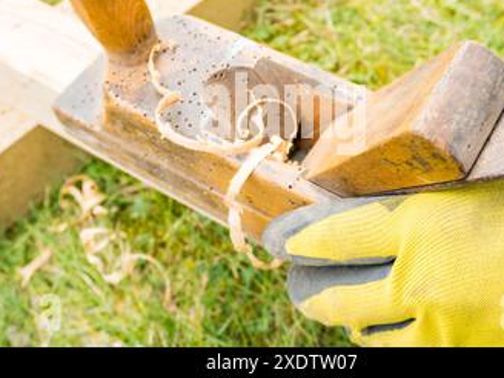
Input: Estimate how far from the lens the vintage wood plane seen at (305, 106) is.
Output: About 0.521 m.
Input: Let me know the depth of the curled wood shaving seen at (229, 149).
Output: About 0.500 m.
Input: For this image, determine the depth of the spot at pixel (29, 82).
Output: About 0.622 m.
